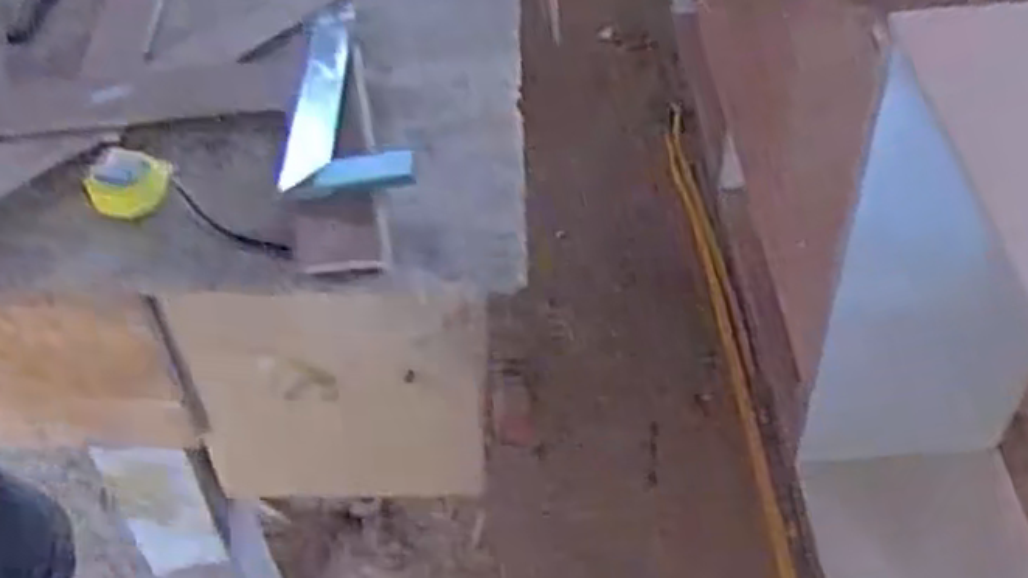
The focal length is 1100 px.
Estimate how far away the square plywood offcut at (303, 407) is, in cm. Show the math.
Edge pixels: (168, 333), (487, 333)
Actual size ≈ 30.4 cm
Size in the image = 487 − 168 = 319 px
Distance from the camera = focal length × actual size / size in the image = 1100 × 30.4 / 319 = 104.8 cm
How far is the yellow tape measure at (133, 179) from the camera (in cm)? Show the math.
Edge pixels: (82, 180), (171, 180)
Actual size ≈ 8.1 cm
Size in the image = 171 − 82 = 89 px
Distance from the camera = focal length × actual size / size in the image = 1100 × 8.1 / 89 = 100.1 cm
